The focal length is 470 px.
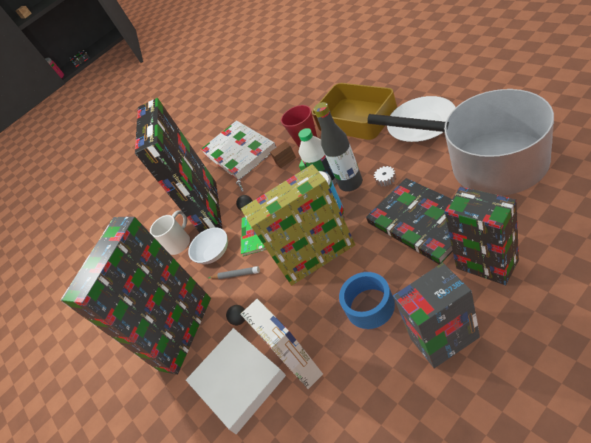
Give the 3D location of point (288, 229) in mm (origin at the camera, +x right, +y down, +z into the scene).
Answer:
(-14, 16, 907)

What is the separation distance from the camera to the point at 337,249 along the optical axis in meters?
0.999

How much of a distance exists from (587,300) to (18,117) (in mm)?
2369

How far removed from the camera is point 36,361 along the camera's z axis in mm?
1141

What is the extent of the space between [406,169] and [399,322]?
395 mm

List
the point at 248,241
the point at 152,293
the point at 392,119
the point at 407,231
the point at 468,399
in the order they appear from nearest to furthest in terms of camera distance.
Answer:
the point at 468,399, the point at 152,293, the point at 407,231, the point at 392,119, the point at 248,241

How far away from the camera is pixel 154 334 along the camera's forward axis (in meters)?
0.907

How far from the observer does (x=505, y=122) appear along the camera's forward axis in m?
1.045

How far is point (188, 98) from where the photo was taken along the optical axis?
172.9cm

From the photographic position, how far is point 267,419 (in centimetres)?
83.7

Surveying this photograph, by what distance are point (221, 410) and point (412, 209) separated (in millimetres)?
547

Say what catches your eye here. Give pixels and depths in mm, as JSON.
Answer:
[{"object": "cup", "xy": [296, 118], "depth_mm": 1296}, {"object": "bowl", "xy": [208, 246], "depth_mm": 1175}, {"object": "box", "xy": [235, 380], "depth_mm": 876}, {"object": "bin", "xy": [358, 108], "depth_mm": 1316}]

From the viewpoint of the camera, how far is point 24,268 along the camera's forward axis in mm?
1412

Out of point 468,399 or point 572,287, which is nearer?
point 468,399

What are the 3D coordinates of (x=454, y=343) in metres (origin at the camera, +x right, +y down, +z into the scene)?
(0.259, 0.199, 0.766)

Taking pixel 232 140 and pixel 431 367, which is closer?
pixel 431 367

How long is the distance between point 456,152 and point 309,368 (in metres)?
0.508

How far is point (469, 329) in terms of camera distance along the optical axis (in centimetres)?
75.9
